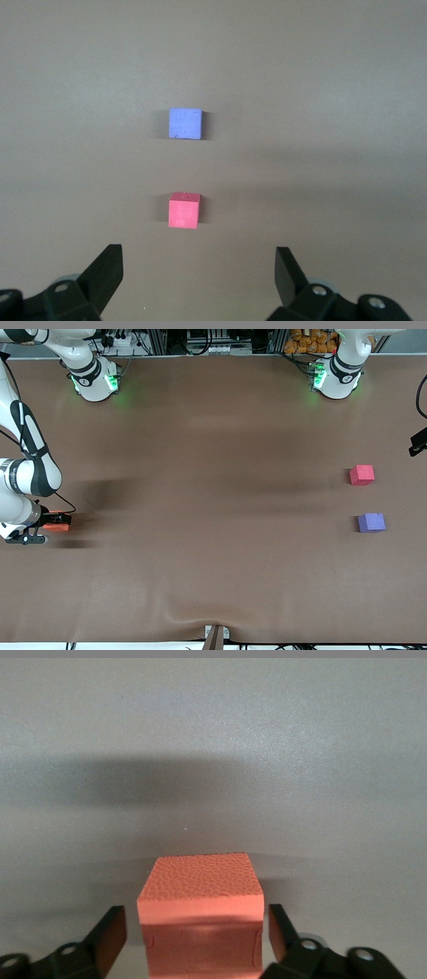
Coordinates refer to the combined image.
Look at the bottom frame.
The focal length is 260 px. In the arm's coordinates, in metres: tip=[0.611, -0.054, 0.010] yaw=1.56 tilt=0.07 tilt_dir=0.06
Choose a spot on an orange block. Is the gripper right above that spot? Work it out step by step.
Orange block: pixel (200, 899)
Going straight down, the gripper lands at: (198, 913)
Error right in the picture ≈ 0.003 m
Error up in the picture ≈ 0.030 m
Picture right, in the arm's axes = (cos(yaw), sin(yaw)) = (cos(1.56), sin(1.56)) = (0.011, 1.000)
Picture up, in the arm's axes = (-sin(yaw), cos(yaw)) = (-1.000, 0.011)
Move = error right × picture right + error up × picture up = 0.003 × (0.011, 1.000) + 0.030 × (-1.000, 0.011) = (-0.030, 0.003) m
Target = tip + move = (0.611, -0.054) + (-0.030, 0.003) = (0.581, -0.051) m
Length of the move = √((-0.030)² + 0.003²) = 0.030 m
Lined up (within 0.02 m)? 0.030 ≥ 0.02, so no
